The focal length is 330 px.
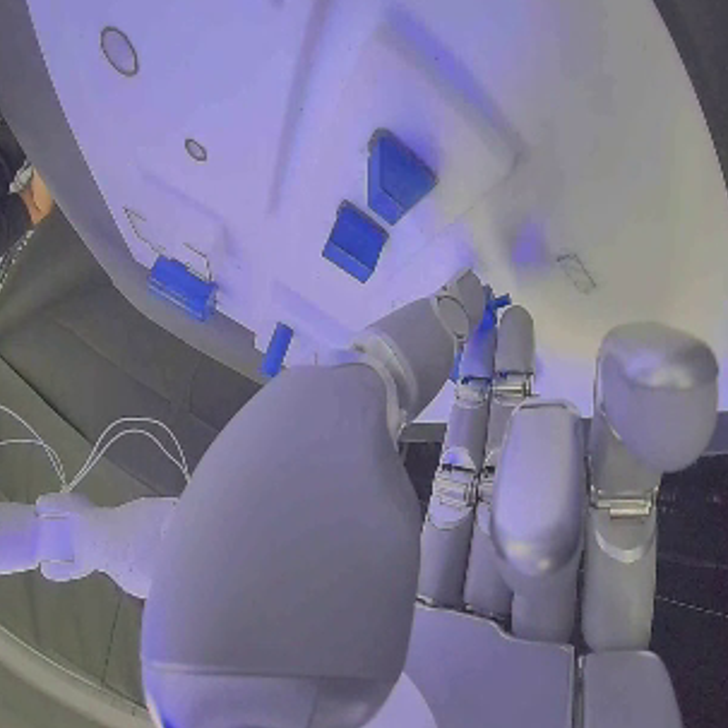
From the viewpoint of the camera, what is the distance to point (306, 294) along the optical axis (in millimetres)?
236

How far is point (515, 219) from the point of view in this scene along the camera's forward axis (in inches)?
4.28

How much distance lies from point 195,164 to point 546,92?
15.7cm

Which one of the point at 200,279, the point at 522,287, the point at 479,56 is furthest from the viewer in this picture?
the point at 200,279

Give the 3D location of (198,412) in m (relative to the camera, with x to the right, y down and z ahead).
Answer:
(-0.824, 0.171, 1.506)

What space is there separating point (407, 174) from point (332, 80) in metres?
0.037

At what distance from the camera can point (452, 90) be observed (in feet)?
0.265

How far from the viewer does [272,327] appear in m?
0.323

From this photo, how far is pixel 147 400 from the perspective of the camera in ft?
4.567

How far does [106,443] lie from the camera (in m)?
1.165

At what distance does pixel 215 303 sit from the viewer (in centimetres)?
34.8

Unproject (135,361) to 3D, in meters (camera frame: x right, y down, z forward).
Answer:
(-1.129, -0.040, 1.414)

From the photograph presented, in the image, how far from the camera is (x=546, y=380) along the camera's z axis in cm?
17.6

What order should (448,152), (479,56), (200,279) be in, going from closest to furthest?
1. (479,56)
2. (448,152)
3. (200,279)

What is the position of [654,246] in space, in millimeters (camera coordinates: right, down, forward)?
(98, -37, 82)

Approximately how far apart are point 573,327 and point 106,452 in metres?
1.613

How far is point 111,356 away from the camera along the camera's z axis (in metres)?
1.353

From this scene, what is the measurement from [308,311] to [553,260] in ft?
0.606

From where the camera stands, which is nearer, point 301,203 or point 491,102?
point 491,102

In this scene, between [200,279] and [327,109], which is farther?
[200,279]

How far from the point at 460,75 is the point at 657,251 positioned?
0.265 feet

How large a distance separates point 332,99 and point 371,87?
2.3cm

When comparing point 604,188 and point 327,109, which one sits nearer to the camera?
point 604,188
